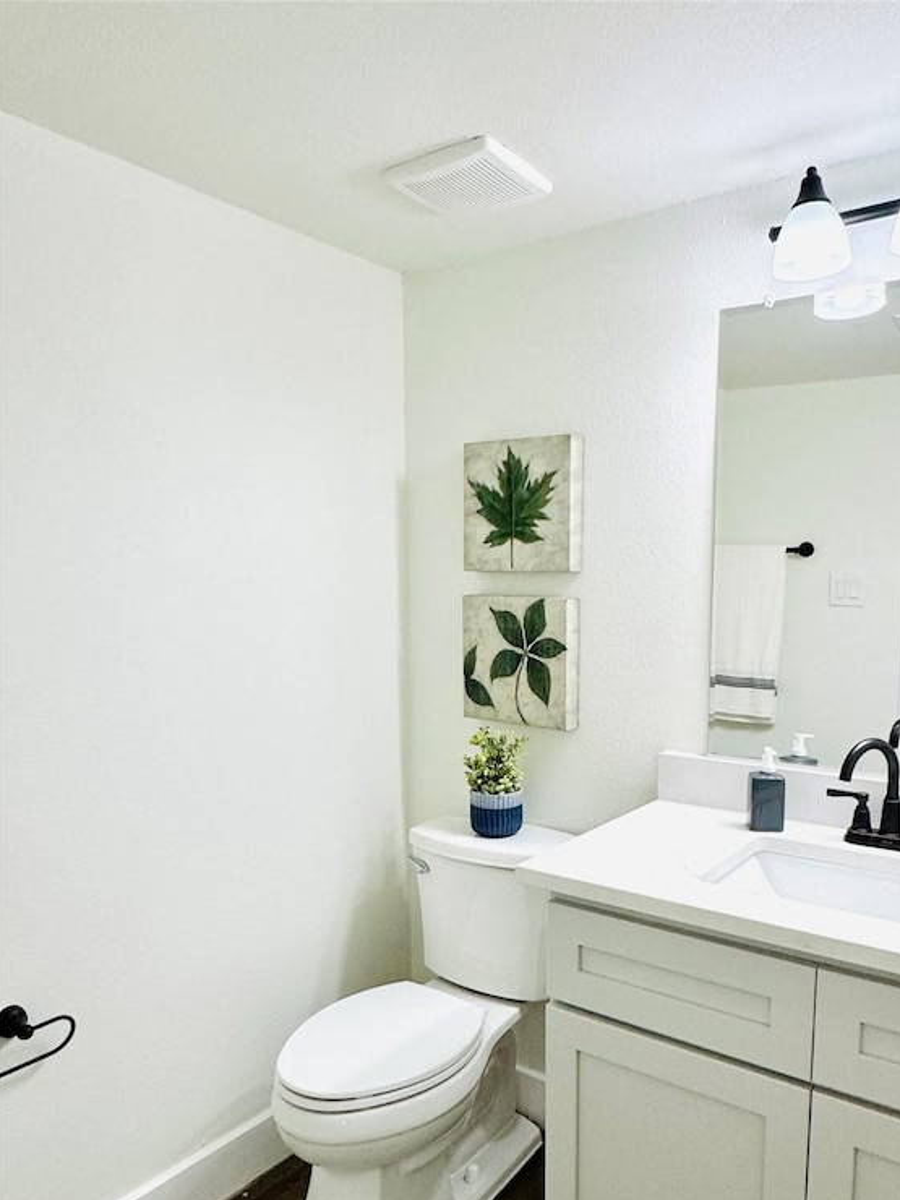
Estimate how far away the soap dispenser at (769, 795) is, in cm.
183.0
